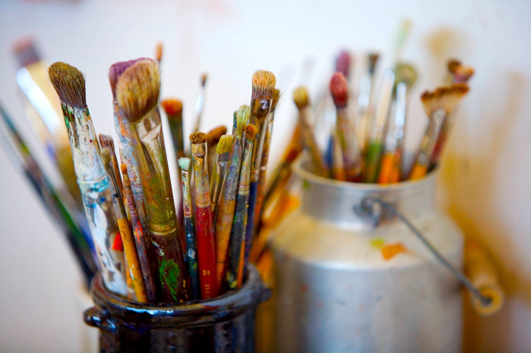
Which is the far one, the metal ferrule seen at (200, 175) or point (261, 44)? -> point (261, 44)
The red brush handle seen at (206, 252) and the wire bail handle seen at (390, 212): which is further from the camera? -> wire bail handle
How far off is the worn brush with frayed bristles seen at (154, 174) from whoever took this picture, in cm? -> 38.6
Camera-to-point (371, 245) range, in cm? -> 49.0
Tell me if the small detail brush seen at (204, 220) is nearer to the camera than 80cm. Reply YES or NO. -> YES
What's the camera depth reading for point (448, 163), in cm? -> 60.6
